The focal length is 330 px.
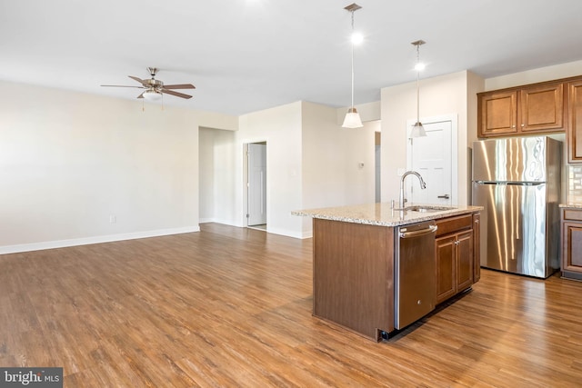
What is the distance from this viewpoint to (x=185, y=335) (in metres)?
2.42

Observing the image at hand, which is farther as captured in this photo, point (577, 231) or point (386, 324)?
point (577, 231)

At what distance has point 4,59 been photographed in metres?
4.15

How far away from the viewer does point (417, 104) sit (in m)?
4.91

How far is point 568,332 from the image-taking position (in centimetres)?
246

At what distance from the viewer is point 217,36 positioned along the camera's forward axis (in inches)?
137

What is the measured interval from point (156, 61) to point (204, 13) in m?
1.49

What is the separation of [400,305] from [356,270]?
1.26ft

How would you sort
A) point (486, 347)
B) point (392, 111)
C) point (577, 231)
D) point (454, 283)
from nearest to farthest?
point (486, 347), point (454, 283), point (577, 231), point (392, 111)

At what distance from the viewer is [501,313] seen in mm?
2805

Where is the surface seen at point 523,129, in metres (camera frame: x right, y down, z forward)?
(3.02, -0.84, 4.25)

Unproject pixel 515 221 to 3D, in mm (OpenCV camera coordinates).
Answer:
(2736, 333, 4000)

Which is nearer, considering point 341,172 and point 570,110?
point 570,110

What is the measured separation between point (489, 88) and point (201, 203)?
677 centimetres

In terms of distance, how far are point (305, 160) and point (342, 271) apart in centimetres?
406

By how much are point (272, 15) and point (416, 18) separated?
136 centimetres

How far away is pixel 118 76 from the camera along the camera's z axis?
481cm

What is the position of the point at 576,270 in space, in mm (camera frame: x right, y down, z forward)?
(3270, 876, 3760)

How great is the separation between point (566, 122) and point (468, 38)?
1.65 m

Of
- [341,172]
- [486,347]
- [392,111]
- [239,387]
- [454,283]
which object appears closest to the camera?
[239,387]

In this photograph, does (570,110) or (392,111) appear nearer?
(570,110)

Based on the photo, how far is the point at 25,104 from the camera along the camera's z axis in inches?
204

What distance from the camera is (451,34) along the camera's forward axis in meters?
3.42
